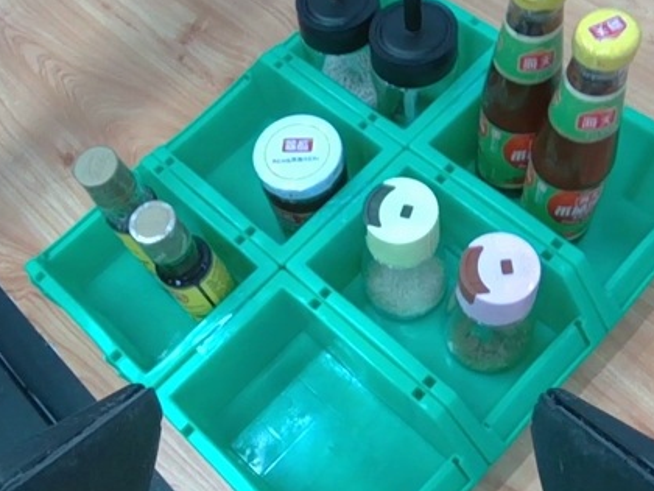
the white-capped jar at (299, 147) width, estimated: 5.8 centimetres
